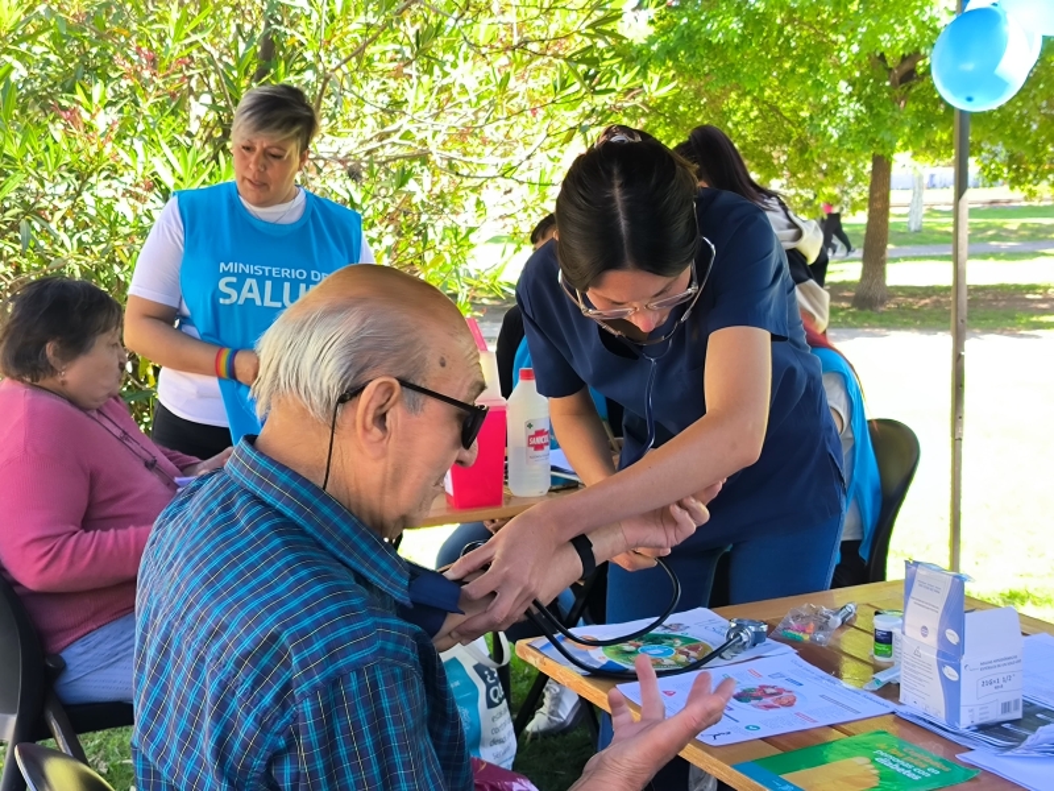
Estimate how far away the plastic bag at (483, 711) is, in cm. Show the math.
Endpoints: (470, 642), (509, 770)
Real span: about 34.5 cm
Span in pixels = sqrt((509 - 470)^2 + (770 - 642)^2) = 134 px
Focal length: about 1120 px
Depth = focal length * real span / span in pixels = 1120 * 34.5 / 134 = 288.4 cm
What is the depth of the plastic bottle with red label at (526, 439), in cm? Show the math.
Endpoints: (529, 368), (528, 496)
Real span: about 35.5 cm
Span in pixels = sqrt((529 - 528)^2 + (496 - 368)^2) = 128 px
Depth = focal length * real span / span in pixels = 1120 * 35.5 / 128 = 310.6 cm
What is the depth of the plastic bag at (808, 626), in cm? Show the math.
Endpoints: (770, 635), (855, 604)
Real span: about 16.0 cm
Span in pixels = sqrt((855 - 770)^2 + (635 - 604)^2) = 90 px
Depth = focal length * real span / span in pixels = 1120 * 16.0 / 90 = 199.1 cm
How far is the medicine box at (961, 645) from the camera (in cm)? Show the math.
Endpoints: (960, 573), (960, 728)
Real span: about 21.3 cm
Span in pixels = 728 - 573 = 155 px
Depth = focal length * real span / span in pixels = 1120 * 21.3 / 155 = 153.9 cm
